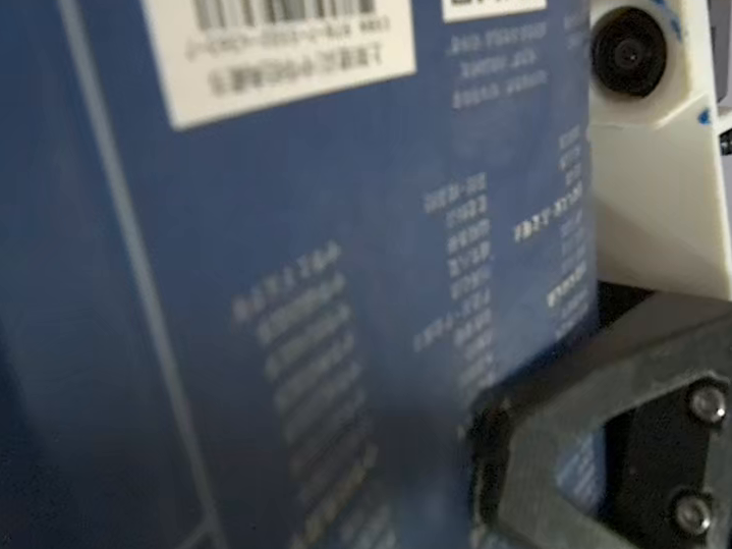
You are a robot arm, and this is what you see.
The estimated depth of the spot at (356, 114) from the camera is 7 cm.
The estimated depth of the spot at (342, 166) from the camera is 7 cm.
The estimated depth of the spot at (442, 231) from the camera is 9 cm.
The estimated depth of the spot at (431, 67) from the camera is 8 cm.
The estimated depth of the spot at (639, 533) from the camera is 14 cm.
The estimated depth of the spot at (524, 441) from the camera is 10 cm.
